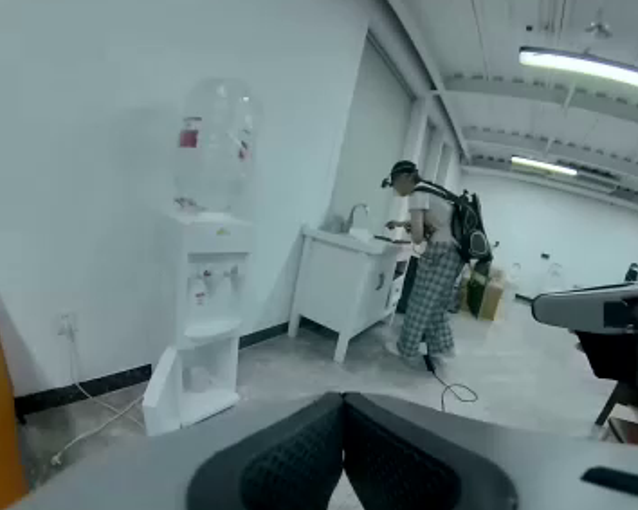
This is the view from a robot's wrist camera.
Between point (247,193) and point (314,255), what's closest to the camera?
point (247,193)

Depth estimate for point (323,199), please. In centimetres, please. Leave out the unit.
192

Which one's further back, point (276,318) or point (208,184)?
point (276,318)

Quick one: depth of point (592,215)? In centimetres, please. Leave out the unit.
373

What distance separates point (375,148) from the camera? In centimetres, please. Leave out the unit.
256

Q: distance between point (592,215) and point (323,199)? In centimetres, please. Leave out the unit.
543

